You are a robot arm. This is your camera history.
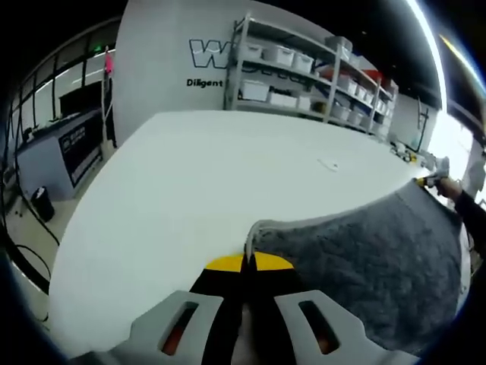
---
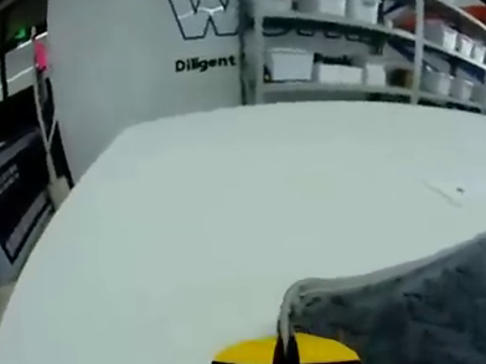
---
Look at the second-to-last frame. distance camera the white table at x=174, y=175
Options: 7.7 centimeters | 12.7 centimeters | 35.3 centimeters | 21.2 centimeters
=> 21.2 centimeters
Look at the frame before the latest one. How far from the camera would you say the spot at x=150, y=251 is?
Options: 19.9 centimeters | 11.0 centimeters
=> 11.0 centimeters
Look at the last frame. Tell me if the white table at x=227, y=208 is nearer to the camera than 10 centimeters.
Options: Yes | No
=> No
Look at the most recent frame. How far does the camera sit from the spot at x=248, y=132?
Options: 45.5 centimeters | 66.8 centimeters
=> 45.5 centimeters
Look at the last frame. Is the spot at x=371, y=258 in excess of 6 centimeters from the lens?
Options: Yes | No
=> Yes
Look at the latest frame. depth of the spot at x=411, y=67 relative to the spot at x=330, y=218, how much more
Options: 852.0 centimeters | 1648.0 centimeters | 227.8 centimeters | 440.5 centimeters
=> 227.8 centimeters
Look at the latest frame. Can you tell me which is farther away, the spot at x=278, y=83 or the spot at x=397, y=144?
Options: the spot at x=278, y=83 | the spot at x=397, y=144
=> the spot at x=278, y=83
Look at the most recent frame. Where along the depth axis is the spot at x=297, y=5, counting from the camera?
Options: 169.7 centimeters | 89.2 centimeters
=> 169.7 centimeters
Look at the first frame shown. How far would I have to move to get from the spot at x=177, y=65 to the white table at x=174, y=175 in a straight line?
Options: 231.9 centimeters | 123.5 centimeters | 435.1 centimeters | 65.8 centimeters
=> 231.9 centimeters
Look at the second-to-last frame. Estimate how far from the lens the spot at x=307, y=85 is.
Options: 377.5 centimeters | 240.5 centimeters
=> 240.5 centimeters
